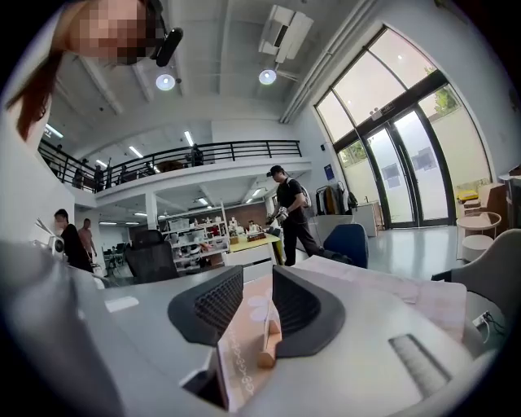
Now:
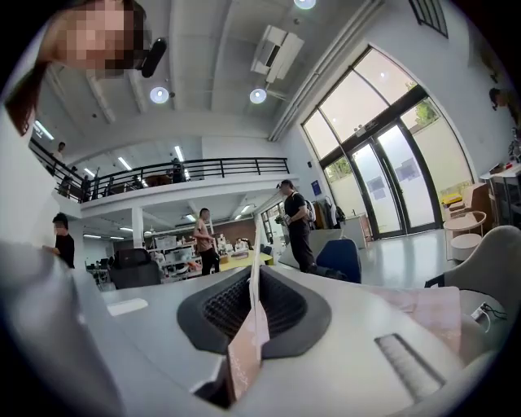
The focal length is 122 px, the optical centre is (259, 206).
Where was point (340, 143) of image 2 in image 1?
[355, 126]
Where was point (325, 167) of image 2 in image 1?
[339, 151]
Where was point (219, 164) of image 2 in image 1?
[229, 148]
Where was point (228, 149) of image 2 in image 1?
[238, 132]
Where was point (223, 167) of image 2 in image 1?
[233, 150]
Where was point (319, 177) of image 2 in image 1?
[332, 161]
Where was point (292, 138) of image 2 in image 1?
[305, 120]
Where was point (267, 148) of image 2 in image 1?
[279, 130]
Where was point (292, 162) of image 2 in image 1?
[305, 145]
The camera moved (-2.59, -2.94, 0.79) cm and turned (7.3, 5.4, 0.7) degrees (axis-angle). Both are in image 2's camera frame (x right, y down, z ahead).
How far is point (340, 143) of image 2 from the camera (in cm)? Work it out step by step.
Same point in image 1: (355, 126)
Lens distortion: too large to triangulate
Depth ≈ 296.4 cm
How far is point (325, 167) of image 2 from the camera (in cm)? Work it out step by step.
Same point in image 1: (339, 151)
Lens distortion: too large to triangulate
Depth ≈ 364.6 cm
